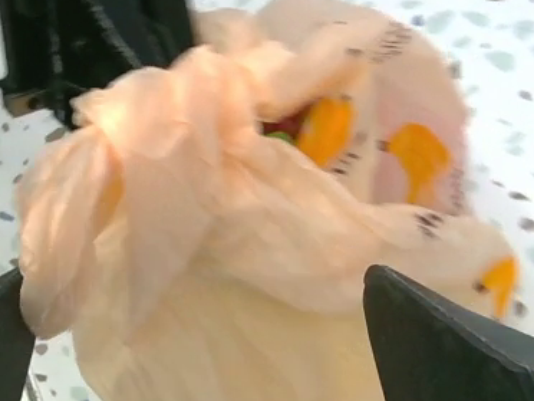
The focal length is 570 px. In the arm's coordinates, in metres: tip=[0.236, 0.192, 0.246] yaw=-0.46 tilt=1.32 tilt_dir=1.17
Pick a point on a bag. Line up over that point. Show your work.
Bag: pixel (200, 253)
Spot straight below the gripper: (260, 353)
Offset right in the image ≈ -0.010 m
Offset up in the image ≈ 0.023 m
Image right, in the arm's axes = (cos(yaw), sin(yaw)) = (cos(-0.46), sin(-0.46)) = (0.896, -0.444)
Image up, in the arm's axes = (-sin(yaw), cos(yaw)) = (0.444, 0.896)
Move = offset right * image right + offset up * image up = -0.010 * (0.896, -0.444) + 0.023 * (0.444, 0.896) = (0.001, 0.025) m
New position = tip + move = (0.236, 0.192) + (0.001, 0.025) = (0.237, 0.217) m
Distance to move = sqrt(0.001^2 + 0.025^2) = 0.025 m
Lined up to begin with (within 0.02 m)? 0.025 >= 0.02, so no
